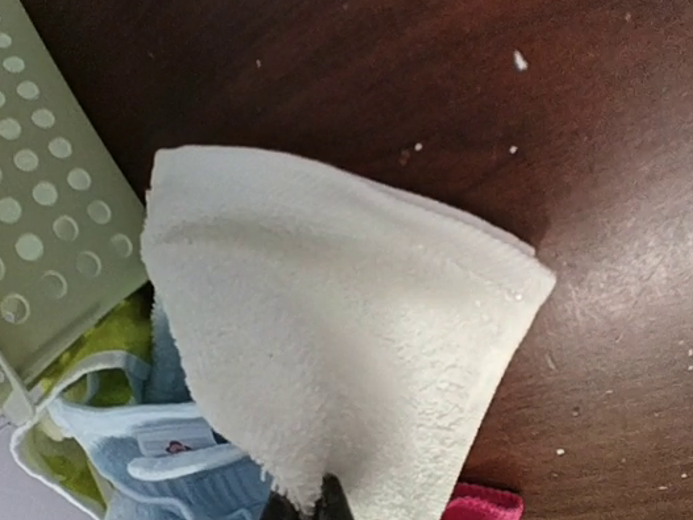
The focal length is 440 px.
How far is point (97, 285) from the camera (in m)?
0.141
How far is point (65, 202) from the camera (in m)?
0.141
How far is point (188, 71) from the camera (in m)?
0.131
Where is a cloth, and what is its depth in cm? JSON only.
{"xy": [350, 313], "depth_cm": 11.1}
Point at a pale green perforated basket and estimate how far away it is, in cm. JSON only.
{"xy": [5, 215], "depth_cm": 12.2}
